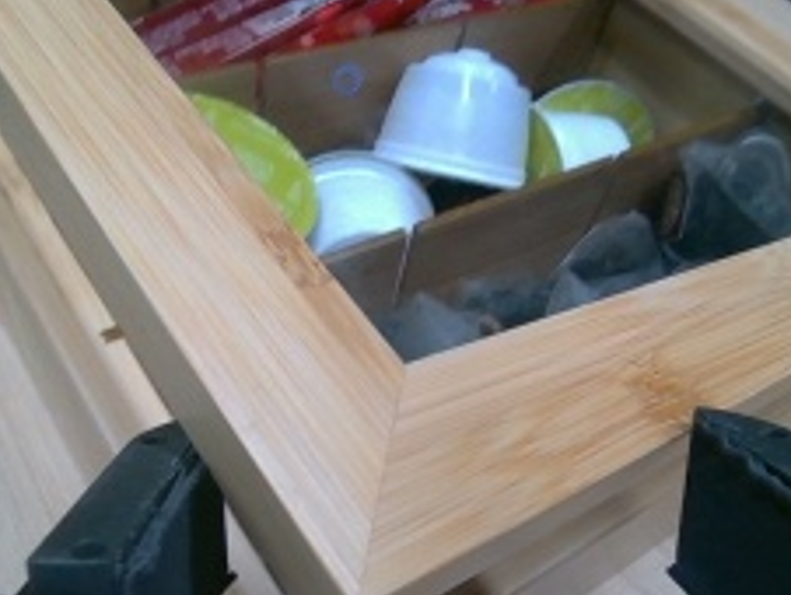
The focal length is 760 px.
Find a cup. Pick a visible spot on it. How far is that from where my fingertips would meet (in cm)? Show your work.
Where the fingertips would meet: at (446, 464), depth ≈ 11.2 cm
Cup: at (453, 134), depth ≈ 20.9 cm
Forward = object depth - fingertip depth = 20.9 - 11.2 = 9.7 cm
Right of the fingertips ≈ 1.0 cm
Down from the fingertips ≈ -8.4 cm
Distance = sqrt(forward^2 + right^2 + down^2) = sqrt(9.7^2 + 1.0^2 + (-8.4)^2) = 12.9 cm
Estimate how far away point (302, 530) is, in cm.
7.4
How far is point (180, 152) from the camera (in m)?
0.108
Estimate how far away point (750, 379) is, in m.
0.106
